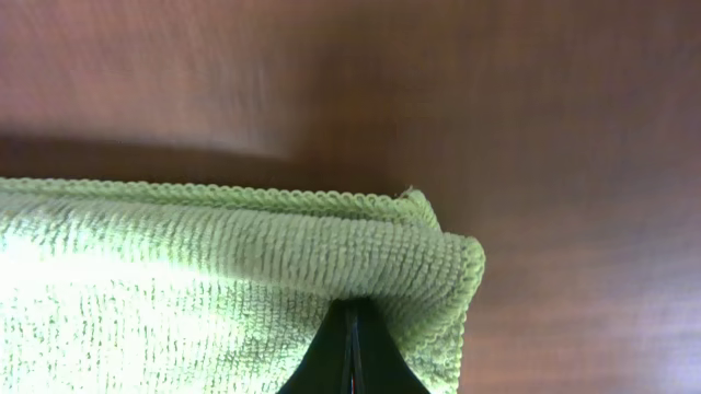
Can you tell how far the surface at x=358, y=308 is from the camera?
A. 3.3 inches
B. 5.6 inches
A
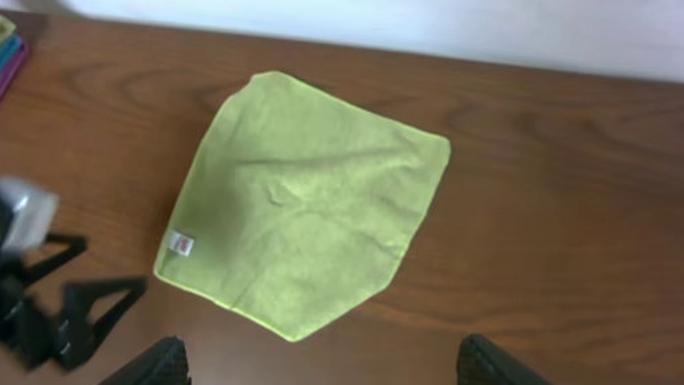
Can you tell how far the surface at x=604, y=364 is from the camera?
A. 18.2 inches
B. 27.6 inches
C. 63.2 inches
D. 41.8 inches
A
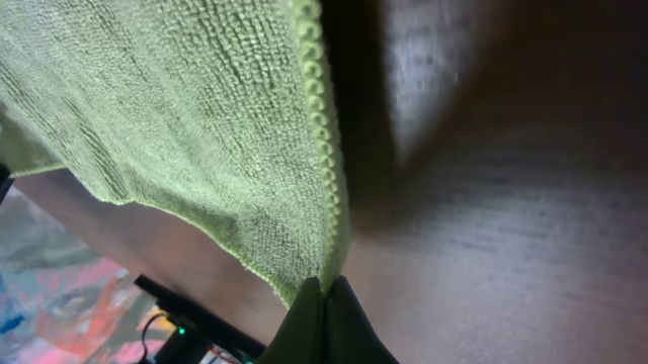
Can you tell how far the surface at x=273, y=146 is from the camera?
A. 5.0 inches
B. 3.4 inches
B
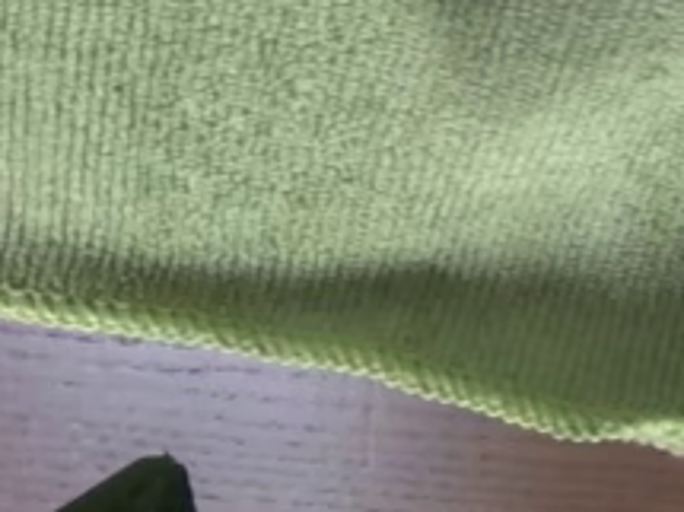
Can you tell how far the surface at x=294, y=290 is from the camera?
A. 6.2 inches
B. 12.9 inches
A
